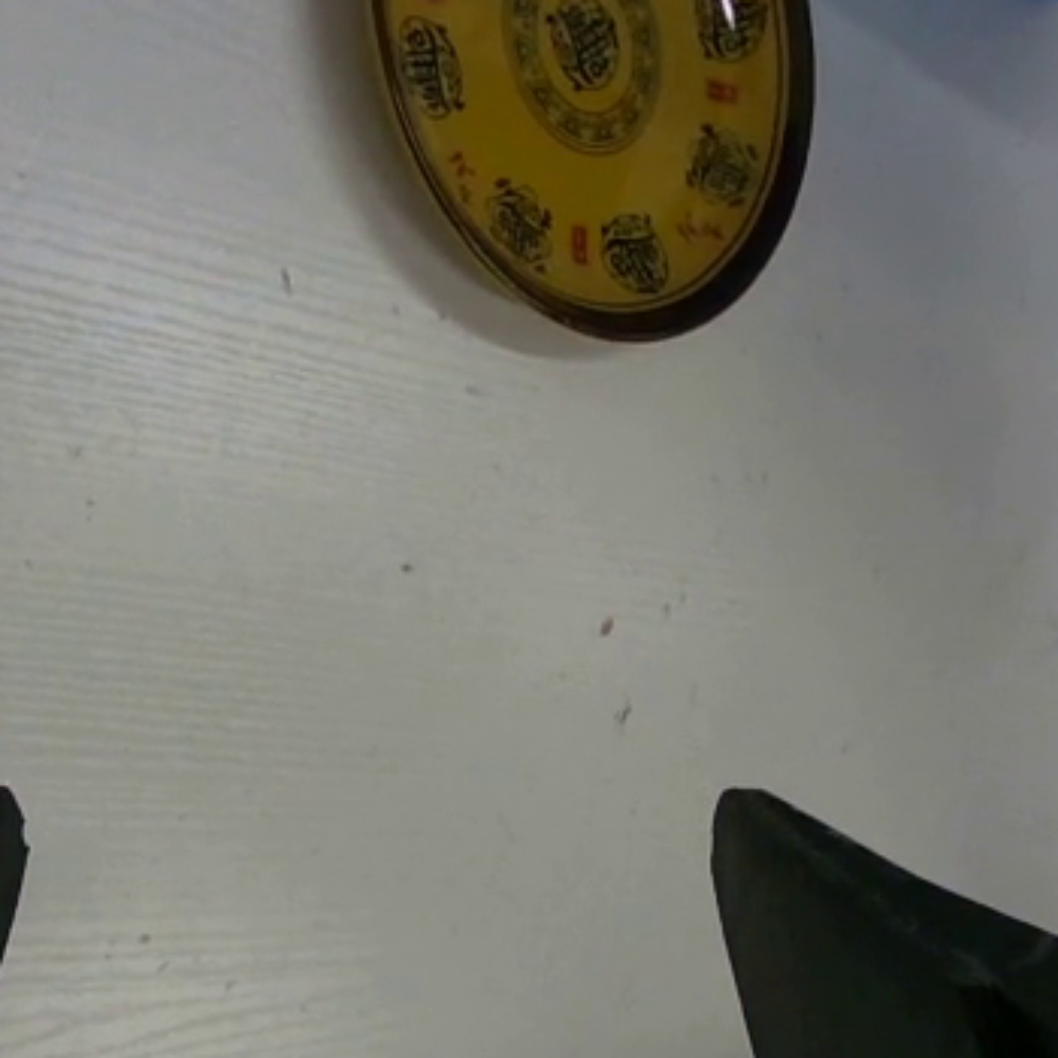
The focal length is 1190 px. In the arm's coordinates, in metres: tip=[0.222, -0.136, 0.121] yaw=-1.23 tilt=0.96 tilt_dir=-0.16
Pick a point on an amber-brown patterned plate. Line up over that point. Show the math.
Amber-brown patterned plate: pixel (606, 95)
Going straight down, the gripper lands at: (75, 717)
Gap right in the picture ~ 0.143 m
Gap up in the picture ~ 0.154 m
Picture right, in the arm's axes = (cos(yaw), sin(yaw)) = (cos(-1.23), sin(-1.23)) = (0.334, -0.942)
Picture up, in the arm's axes = (-sin(yaw), cos(yaw)) = (0.942, 0.334)
Move = gap right * picture right + gap up * picture up = 0.143 * (0.334, -0.942) + 0.154 * (0.942, 0.334) = (0.193, -0.083) m
Goal = tip + move = (0.222, -0.136) + (0.193, -0.083) = (0.415, -0.219) m
Length of the move = sqrt(0.193**2 + (-0.083)**2) = 0.210 m
Lined up before moving (within 0.02 m)? 0.210 >= 0.02, so no
